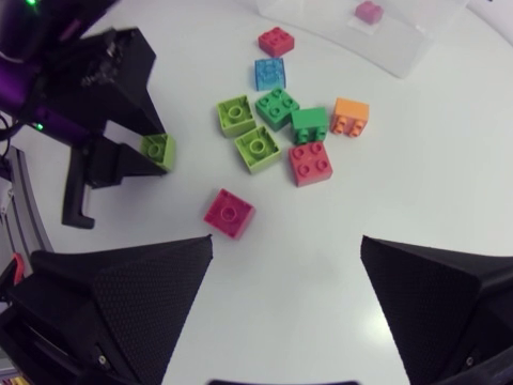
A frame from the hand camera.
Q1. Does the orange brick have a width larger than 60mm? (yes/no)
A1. No.

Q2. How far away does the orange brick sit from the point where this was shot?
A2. 209mm.

